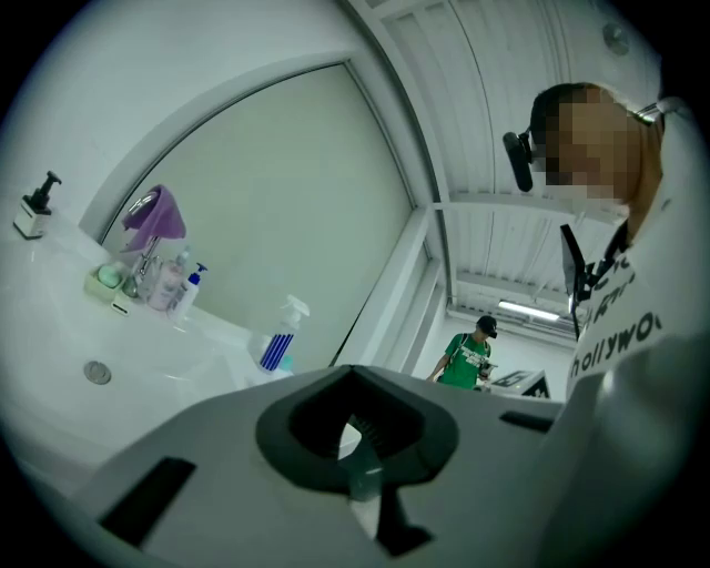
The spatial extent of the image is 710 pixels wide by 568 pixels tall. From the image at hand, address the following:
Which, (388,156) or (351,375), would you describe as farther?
(388,156)

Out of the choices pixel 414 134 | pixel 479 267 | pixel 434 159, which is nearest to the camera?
pixel 414 134

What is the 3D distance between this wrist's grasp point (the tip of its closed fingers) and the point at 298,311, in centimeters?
43.8

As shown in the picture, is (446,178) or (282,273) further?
(446,178)

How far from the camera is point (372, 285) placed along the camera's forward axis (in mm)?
1480

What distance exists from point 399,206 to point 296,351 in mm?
1570

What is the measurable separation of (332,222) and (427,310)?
260.1 centimetres

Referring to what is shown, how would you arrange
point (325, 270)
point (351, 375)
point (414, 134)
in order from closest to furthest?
point (351, 375) → point (325, 270) → point (414, 134)

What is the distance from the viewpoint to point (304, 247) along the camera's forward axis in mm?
894

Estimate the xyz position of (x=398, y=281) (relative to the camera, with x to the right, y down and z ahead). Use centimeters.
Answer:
(40.4, -2.3, 147.3)

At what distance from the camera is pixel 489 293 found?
2.737m

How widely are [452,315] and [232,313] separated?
4358 mm

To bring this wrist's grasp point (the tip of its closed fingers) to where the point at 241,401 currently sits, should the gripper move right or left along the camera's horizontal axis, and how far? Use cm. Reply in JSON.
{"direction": "left", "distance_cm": 5.6}

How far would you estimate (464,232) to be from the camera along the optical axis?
207.1cm

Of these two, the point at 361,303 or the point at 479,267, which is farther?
the point at 479,267

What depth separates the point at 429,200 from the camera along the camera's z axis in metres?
1.668

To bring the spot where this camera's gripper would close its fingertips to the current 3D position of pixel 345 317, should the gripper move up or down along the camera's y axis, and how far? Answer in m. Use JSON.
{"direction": "down", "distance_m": 0.214}

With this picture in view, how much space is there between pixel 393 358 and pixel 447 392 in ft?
7.328

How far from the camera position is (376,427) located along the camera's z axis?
0.077m

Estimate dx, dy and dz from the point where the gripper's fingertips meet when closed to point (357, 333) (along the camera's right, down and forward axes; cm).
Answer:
(2.6, 36.4, 126.7)

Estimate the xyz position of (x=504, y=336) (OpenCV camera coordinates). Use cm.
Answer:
(343.3, 121.1, 298.0)

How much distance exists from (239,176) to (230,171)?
0.148 feet

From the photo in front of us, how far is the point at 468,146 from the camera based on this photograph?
1146 mm

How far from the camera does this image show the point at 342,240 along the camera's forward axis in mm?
1093

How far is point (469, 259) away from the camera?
2.454 metres

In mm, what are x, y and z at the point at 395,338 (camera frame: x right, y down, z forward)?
(551, 730, 2122)

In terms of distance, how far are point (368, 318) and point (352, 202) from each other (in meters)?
0.922
